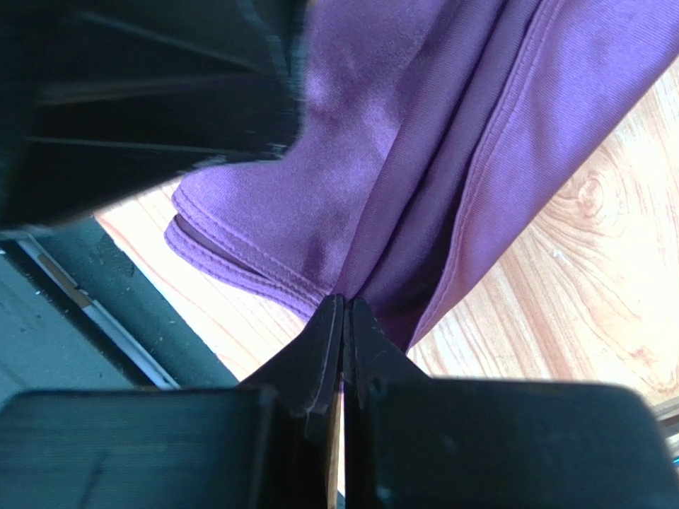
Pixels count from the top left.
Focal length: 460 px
Estimate how far from the lens the spot at pixel (106, 300) is. [centimeters]

20.4 centimetres

Between the spot at pixel (648, 268) and the spot at pixel (351, 266), which is at greater depth?

the spot at pixel (648, 268)

Is the spot at pixel (627, 134) in excess of 10 centimetres from the lens?

yes

Say whether the spot at pixel (428, 145) is located less than 7.2 centimetres from the camera that shot this.

no

Depth-wise, how much farther is the spot at pixel (622, 84) than the spot at pixel (133, 37), in centimeters?

9.0 centimetres

what is distance between the spot at pixel (627, 134) and the spot at pixel (106, 300)
[centimeters]

22.3 centimetres

